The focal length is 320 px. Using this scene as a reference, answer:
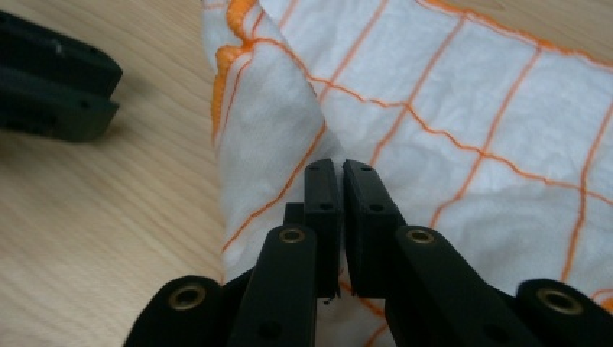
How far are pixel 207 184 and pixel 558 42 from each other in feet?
0.722

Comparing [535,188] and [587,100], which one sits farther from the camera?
[587,100]

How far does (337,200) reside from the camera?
0.264 feet

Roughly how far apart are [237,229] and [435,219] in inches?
3.24

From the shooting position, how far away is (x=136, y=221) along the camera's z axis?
0.129m

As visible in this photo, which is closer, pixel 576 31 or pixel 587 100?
pixel 587 100

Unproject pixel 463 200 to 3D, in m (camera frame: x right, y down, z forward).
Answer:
(0.070, 0.012, 0.139)

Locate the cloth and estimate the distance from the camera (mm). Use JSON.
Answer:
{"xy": [463, 109], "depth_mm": 163}

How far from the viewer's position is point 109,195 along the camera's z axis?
0.134 meters

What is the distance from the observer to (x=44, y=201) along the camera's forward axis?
0.131 m

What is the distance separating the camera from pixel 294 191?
0.322 feet

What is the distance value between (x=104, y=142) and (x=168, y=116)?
31mm

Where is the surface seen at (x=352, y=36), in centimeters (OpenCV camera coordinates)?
(2.7, -8.0, 18.3)

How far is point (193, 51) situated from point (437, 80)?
13.5 centimetres

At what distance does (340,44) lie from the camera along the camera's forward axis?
180 mm

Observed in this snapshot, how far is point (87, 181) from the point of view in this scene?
136 mm

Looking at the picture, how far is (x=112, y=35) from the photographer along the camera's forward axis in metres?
0.176

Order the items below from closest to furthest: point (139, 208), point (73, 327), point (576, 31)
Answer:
point (73, 327) < point (139, 208) < point (576, 31)
